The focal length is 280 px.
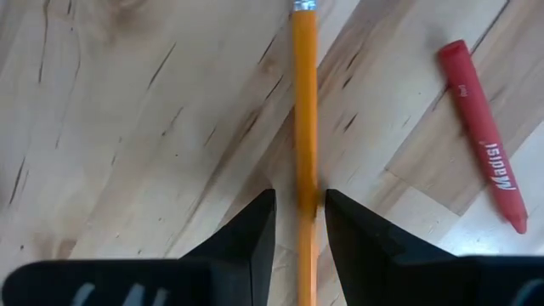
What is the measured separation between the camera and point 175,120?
9.6cm

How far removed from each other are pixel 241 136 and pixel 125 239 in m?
0.062

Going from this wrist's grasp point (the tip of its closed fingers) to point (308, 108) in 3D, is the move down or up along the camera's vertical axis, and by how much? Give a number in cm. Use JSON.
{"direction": "up", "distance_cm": 3.4}

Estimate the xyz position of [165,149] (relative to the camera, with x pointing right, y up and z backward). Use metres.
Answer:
(-0.040, 0.002, -0.099)

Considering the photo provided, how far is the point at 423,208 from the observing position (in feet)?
0.374

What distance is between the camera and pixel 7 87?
0.089m

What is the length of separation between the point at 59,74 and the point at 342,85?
0.310 ft

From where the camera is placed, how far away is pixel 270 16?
90 millimetres

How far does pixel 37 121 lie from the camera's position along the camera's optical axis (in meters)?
0.093

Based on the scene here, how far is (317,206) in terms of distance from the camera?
11.0cm

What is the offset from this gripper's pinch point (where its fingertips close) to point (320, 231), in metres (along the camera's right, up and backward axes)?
(0.007, -0.013, -0.004)

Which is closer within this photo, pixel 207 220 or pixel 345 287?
pixel 345 287

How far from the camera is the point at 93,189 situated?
0.101 metres

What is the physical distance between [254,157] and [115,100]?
0.051 meters

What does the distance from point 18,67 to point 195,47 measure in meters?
0.057

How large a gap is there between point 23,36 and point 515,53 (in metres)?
0.167

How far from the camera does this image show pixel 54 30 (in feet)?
0.282

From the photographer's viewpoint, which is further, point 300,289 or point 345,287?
point 300,289

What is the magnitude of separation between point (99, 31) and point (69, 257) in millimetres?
86

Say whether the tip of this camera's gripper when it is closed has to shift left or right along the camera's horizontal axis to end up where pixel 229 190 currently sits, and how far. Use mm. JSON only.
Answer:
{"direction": "left", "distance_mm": 29}

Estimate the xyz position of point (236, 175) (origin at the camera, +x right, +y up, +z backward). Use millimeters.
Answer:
(-15, -8, -104)

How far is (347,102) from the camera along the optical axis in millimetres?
100

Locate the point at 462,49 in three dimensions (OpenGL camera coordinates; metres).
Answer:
(0.064, 0.036, -0.095)

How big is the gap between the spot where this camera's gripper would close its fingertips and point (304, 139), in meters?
0.026
